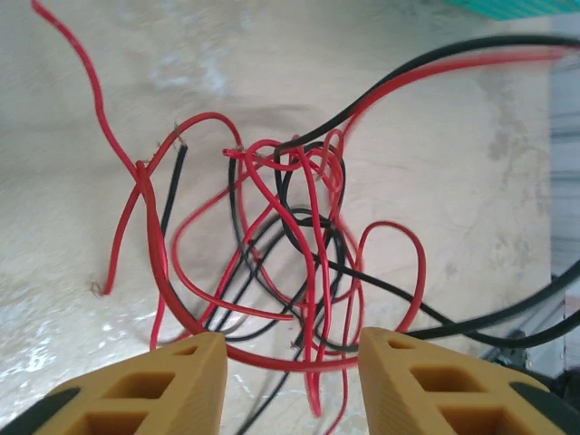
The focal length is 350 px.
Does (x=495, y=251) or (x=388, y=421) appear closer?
(x=388, y=421)

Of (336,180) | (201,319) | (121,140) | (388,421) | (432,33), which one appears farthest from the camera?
(432,33)

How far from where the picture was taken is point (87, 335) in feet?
0.542

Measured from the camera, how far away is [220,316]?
0.208 m

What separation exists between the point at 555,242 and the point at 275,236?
62.9 cm

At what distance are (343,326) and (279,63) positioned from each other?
7.71 inches

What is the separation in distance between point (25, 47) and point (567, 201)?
748 millimetres

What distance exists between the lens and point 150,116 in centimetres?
17.9

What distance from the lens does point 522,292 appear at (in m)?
0.505

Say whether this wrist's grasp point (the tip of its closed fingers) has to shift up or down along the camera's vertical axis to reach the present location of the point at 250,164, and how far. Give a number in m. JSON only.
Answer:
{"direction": "up", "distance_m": 0.063}

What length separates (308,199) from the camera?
24.5cm

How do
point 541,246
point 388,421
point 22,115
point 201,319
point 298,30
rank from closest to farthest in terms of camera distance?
point 388,421 < point 22,115 < point 201,319 < point 298,30 < point 541,246

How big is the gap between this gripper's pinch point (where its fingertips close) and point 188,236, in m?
0.116

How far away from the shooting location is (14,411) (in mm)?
150

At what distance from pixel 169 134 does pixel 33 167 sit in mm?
63

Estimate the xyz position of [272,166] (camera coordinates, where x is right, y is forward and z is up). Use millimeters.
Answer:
(-8, 214, 30)

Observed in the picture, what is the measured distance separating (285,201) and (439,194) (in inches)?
7.68

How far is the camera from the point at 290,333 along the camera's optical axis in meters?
0.241

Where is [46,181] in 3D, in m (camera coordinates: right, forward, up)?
(-0.105, 0.153, 0.015)

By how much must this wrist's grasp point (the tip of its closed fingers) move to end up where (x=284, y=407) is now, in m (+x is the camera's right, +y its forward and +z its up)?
(-0.002, 0.147, -0.098)

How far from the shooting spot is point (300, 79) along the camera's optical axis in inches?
9.33

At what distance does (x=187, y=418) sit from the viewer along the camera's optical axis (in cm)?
6.3

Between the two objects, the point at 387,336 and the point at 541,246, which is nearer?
the point at 387,336

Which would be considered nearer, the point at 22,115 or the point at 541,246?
the point at 22,115

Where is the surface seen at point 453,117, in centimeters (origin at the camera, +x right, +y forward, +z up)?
(17.2, 36.2, 10.1)

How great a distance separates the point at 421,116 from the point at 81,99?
0.915ft

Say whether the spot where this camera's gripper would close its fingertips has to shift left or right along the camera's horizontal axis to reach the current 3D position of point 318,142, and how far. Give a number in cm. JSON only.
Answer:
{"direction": "right", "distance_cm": 2.2}
